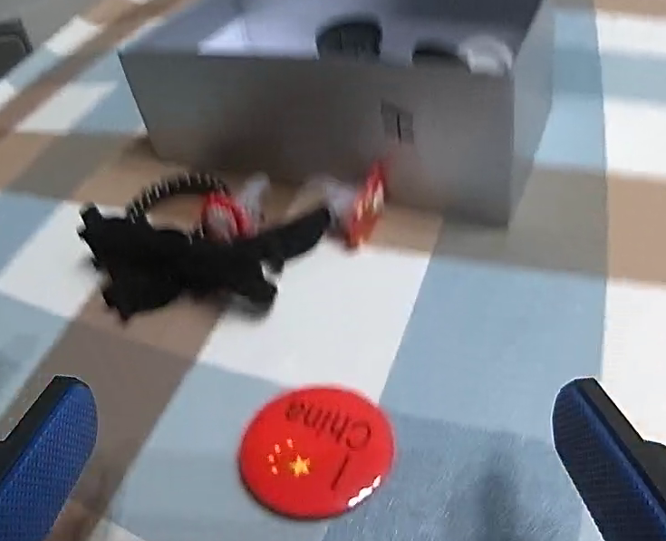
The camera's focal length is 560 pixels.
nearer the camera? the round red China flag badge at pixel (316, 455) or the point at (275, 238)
That would be the round red China flag badge at pixel (316, 455).

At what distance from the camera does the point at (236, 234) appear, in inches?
The camera is 8.3 in from the point at (236, 234).

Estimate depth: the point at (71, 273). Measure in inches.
Around 9.0 in.

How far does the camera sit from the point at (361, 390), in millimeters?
167 mm from the camera.

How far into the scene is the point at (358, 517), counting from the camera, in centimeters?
It's roughly 13.8 cm from the lens.

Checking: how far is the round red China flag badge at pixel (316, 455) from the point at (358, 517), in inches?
They're about 0.8 in apart.

